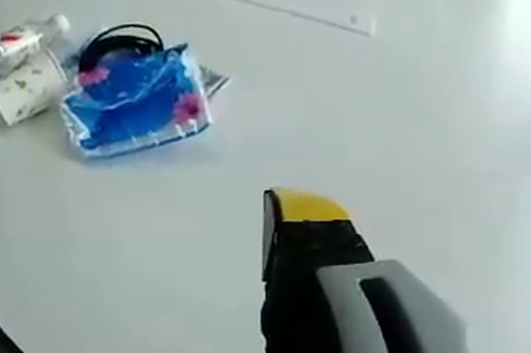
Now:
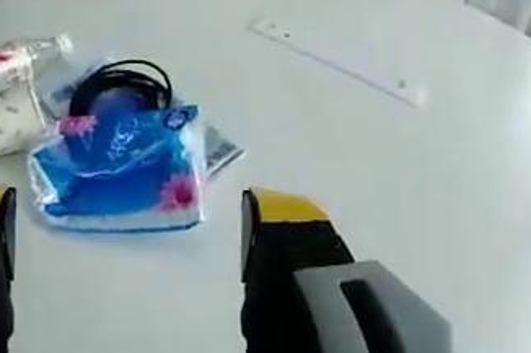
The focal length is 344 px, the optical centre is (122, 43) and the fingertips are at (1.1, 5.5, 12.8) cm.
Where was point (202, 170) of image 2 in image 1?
[202, 89]
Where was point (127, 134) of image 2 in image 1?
[139, 70]
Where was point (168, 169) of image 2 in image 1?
[175, 92]
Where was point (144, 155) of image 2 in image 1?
[155, 81]
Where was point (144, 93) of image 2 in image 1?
[139, 49]
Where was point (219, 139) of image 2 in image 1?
[208, 73]
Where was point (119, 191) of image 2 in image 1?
[140, 116]
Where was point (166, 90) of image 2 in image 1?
[158, 44]
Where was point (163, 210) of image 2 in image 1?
[177, 123]
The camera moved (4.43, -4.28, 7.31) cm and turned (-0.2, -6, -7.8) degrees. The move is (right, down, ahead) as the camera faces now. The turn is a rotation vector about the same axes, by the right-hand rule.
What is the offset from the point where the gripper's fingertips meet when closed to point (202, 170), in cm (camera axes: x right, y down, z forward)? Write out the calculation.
Same point in image 1: (202, 89)
Lens distortion: too large to triangulate
Depth ≈ 24.7 cm
Right of the camera ≈ 6.1 cm
Down from the camera ≈ 9.8 cm
Offset = (right, down, depth) − fingertips = (6.1, 9.8, 24.7) − (1.1, 5.5, 12.8) = (5.0, 4.3, 11.9) cm
Between the fingers? no
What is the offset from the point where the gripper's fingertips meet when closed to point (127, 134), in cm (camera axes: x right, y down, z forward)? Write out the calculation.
Same point in image 1: (139, 70)
Lens distortion: small
Corrected for the turn = (139, 70) rotated by (0.2, 6, 7.8) degrees = (172, 74)
Shift in y = 74 − 134 = -60 px
Pixels from centre = 74 − 43 = 31 px
Depth = (focal length × move down − pixels from centre × move ahead) / shift = (344 × (-4.28) − 31 × 7.31) / (-60) = (-1472.32 − 226.61) / (-60) = -1698.93 / (-60) = 28.3 cm
Right of the camera = (x − centre x) × depth / focal length = (127 − 122) × 28.3 / 344 = 0.4 cm
Down from the camera = (y − centre y) × depth / focal length = (134 − 43) × 28.3 / 344 = 7.5 cm
Offset = (right, down, depth) − fingertips = (0.4, 7.5, 28.3) − (1.1, 5.5, 12.8) = (-0.7, 2.0, 15.5) cm
Between the fingers? no
